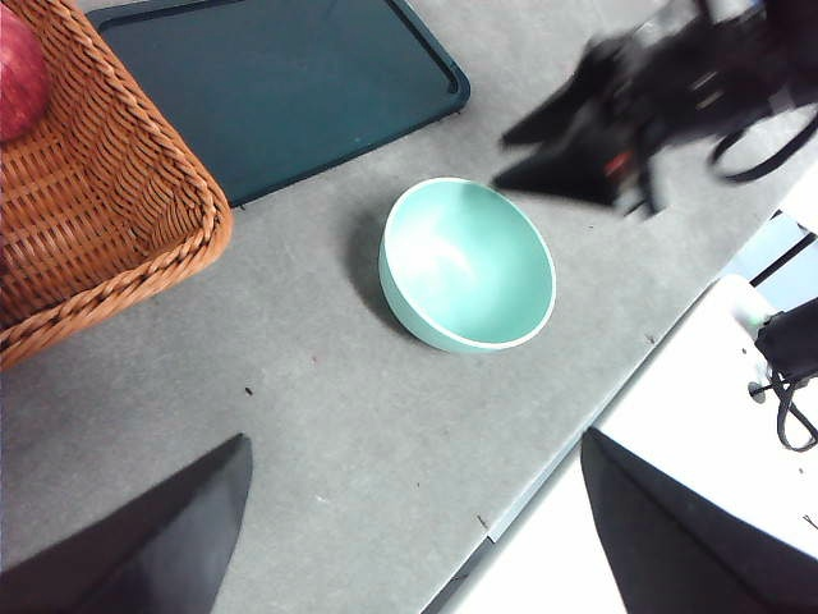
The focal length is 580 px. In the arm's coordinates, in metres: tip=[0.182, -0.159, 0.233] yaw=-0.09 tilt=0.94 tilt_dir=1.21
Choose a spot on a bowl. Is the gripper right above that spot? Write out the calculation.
Bowl: at (467, 262)
Where the gripper would land: (279, 568)
Gap right in the picture ≈ 0.112 m
Gap up in the picture ≈ 0.208 m
Picture right, in the arm's axes = (cos(yaw), sin(yaw)) = (cos(-0.09), sin(-0.09)) = (0.996, -0.090)
Picture up, in the arm's axes = (-sin(yaw), cos(yaw)) = (0.090, 0.996)
Move = gap right · picture right + gap up · picture up = 0.112 · (0.996, -0.090) + 0.208 · (0.090, 0.996) = (0.130, 0.197) m
Goal = tip + move = (0.182, -0.159) + (0.130, 0.197) = (0.312, 0.038) m
Distance to move = √(0.130² + 0.197²) = 0.236 m
Lined up (within 0.02 m)? 0.236 ≥ 0.02, so no
